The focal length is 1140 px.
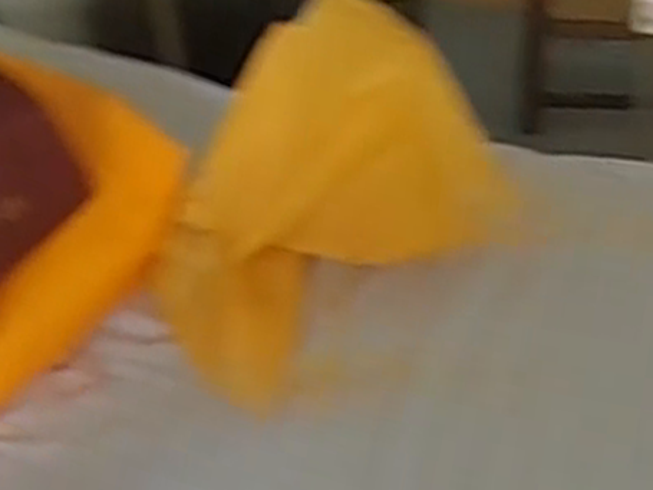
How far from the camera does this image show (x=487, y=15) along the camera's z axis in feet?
7.24

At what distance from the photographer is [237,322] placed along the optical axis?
0.92 m

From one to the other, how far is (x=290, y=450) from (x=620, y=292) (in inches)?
13.42

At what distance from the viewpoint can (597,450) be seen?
88.1cm

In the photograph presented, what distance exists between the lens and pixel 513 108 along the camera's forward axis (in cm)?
228.9

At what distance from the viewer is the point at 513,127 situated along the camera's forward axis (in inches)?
91.07

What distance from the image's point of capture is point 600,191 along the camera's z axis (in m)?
1.12

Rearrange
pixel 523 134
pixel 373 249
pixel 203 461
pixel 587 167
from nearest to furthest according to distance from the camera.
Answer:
pixel 203 461
pixel 373 249
pixel 587 167
pixel 523 134

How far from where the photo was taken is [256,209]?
0.97 metres

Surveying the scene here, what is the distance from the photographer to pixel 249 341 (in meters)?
0.93

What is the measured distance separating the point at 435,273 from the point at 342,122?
0.17 m

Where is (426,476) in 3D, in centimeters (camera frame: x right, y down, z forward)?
(7.6, 17.6, 85.6)

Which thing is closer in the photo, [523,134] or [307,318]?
[307,318]

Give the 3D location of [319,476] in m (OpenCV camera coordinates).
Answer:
(-0.005, 0.175, 0.856)

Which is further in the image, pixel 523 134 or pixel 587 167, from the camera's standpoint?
pixel 523 134

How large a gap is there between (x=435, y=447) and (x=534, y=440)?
3.14 inches

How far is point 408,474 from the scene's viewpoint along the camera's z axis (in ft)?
2.81

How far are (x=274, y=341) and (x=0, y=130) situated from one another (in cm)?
27.4

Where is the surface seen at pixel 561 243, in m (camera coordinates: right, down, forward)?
(0.217, -0.001, 1.048)

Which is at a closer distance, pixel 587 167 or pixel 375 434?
pixel 375 434

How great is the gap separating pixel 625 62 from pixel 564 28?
0.446ft

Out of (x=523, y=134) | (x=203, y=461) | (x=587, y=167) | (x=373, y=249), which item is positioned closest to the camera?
(x=203, y=461)
